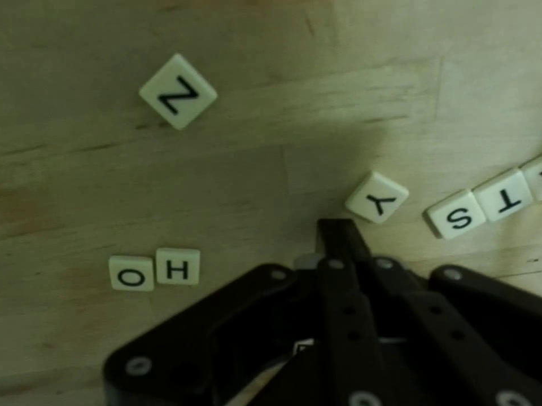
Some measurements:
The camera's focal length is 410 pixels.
depth from camera for the spot at pixel (480, 132)
Give it in m. Digits only.
0.154
depth from camera for the spot at pixel (477, 44)
Give it in m. Digits only.
0.136
In this picture, how far from the camera is the spot at pixel (145, 338)? Give it in m. Digits only.
0.093
Estimate how far from the lens the spot at pixel (486, 230) is. Give it in m. Digits only.
0.183
how much farther is the spot at pixel (79, 237) compared to the spot at pixel (36, 49)
Give it in m. Digits only.
0.044
What's the depth to the spot at pixel (65, 57)? Give it in m. Digits only.
0.129
The spot at pixel (145, 338) from the spot at pixel (486, 230), distance? Give it in m. Digits only.
0.152
Tell me how far it is between the spot at pixel (79, 237) and the spot at pixel (477, 44). Give it in m. Digits only.
0.164
